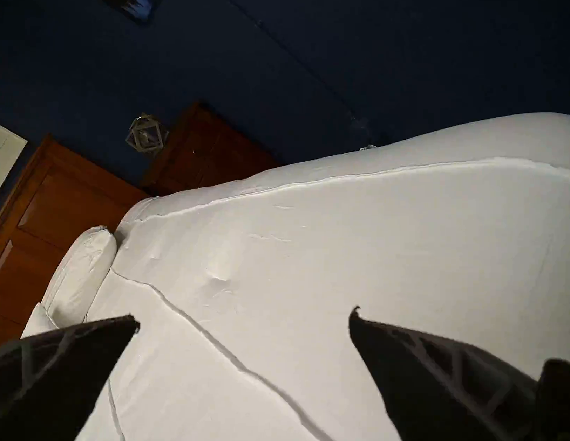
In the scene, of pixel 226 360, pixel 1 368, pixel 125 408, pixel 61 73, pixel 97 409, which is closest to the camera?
pixel 1 368

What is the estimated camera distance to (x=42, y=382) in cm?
6.4

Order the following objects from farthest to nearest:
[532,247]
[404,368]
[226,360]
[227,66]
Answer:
[227,66] → [226,360] → [532,247] → [404,368]

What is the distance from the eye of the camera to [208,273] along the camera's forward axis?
1.821 feet

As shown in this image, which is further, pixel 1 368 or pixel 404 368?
pixel 404 368

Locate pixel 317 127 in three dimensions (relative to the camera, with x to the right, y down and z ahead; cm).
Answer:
(15.3, -43.0, 159.4)

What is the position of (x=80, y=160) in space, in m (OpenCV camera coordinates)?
(-1.165, -0.354, 1.800)

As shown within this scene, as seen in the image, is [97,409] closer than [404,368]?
No

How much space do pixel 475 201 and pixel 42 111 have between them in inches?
86.71

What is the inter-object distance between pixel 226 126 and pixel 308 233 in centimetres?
163.0

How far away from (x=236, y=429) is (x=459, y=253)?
22.9cm

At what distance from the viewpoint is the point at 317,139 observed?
167.6 centimetres

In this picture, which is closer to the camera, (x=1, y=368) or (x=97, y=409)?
(x=1, y=368)

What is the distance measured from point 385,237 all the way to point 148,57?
1698 millimetres

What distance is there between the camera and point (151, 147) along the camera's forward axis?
1.950 m

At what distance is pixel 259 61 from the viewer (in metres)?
1.326

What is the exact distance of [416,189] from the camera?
30.2 cm

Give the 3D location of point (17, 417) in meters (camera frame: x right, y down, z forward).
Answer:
(-0.053, 0.040, 0.055)

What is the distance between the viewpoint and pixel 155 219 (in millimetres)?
1106

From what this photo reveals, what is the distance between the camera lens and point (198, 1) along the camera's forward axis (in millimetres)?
1129

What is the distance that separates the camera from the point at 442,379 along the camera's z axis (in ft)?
0.226

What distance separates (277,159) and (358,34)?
3.507 feet

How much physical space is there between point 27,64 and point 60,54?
20.1 centimetres
